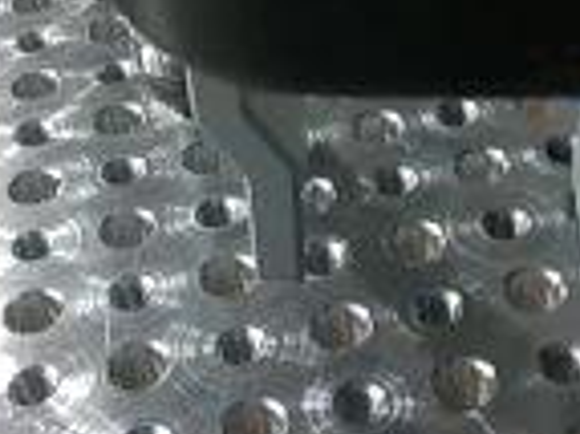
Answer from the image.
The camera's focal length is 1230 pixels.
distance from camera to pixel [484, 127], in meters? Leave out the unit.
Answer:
0.203
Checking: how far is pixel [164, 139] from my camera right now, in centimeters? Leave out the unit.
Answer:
21.0
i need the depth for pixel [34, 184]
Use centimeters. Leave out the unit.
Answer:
20.4
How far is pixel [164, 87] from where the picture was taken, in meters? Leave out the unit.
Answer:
0.220
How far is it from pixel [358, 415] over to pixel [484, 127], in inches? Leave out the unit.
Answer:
2.4
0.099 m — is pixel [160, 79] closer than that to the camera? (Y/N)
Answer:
N.
